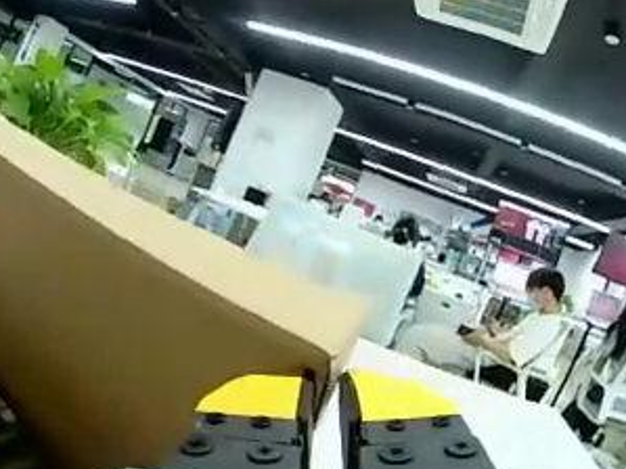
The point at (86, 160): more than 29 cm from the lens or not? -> yes
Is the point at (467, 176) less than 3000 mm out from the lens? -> no
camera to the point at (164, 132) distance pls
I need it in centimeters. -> It's 477.3 cm away.
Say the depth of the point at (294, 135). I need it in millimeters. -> Close to 5160 mm.
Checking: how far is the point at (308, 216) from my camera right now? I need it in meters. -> About 1.228 m.
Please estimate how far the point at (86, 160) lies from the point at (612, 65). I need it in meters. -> roughly 3.193 m
